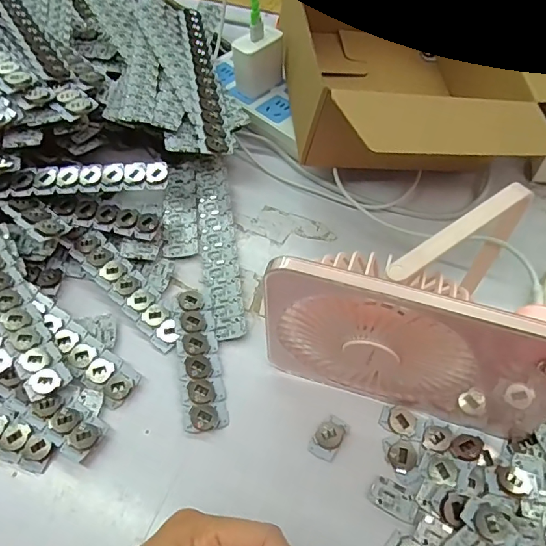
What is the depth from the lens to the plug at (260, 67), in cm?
47.3
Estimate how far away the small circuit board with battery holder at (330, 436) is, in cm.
32.3
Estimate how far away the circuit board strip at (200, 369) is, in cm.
35.0
